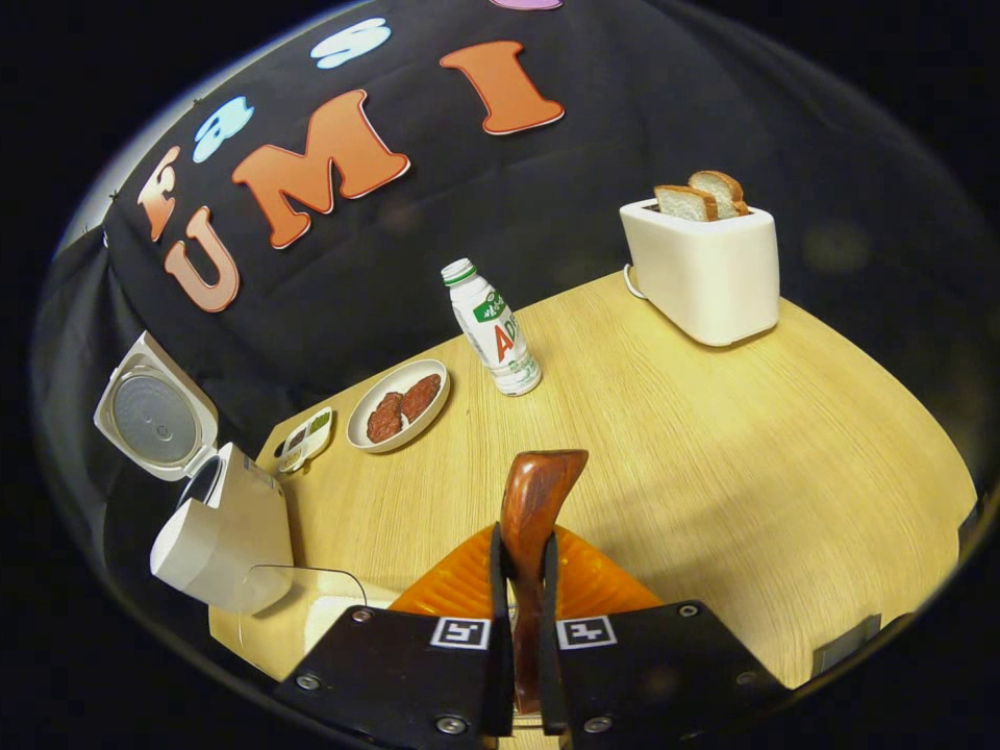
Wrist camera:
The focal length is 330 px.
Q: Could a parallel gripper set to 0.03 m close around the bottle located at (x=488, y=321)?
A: No
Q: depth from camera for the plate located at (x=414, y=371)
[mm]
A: Looking through the camera, the plate located at (x=414, y=371) is about 583 mm away.
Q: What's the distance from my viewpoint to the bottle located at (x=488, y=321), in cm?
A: In this image, the depth of the bottle located at (x=488, y=321) is roughly 35.7 cm.
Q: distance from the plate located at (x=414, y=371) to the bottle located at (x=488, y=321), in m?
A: Measured in 3D, the distance from the plate located at (x=414, y=371) to the bottle located at (x=488, y=321) is 0.282 m.
